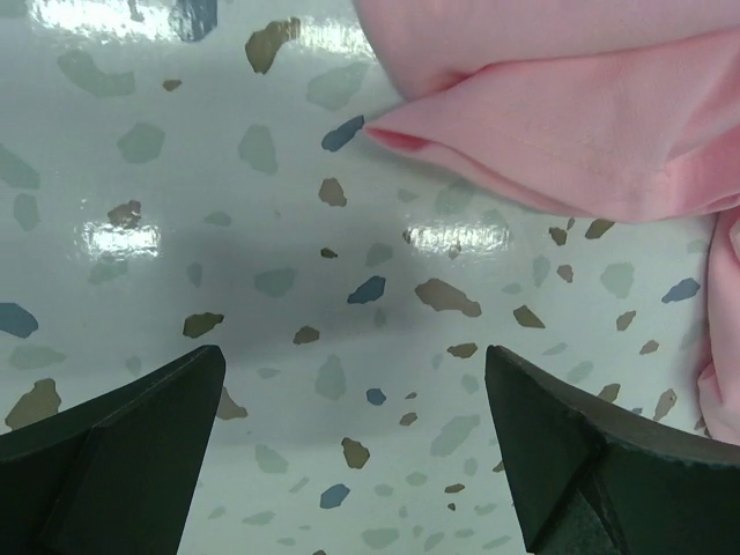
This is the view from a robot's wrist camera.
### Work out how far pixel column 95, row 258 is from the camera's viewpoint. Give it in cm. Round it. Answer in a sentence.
Pixel column 95, row 258 sits 15 centimetres from the camera.

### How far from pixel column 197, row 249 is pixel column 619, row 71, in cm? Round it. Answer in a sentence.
The segment joining pixel column 619, row 71 and pixel column 197, row 249 has a length of 15 centimetres.

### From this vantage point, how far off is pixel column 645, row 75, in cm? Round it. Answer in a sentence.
Pixel column 645, row 75 lies at roughly 14 centimetres from the camera.

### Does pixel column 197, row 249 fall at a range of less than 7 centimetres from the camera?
nope

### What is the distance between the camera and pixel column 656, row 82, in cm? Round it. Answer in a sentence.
In camera coordinates, pixel column 656, row 82 has a depth of 14 centimetres.

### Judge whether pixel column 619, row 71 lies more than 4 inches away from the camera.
yep

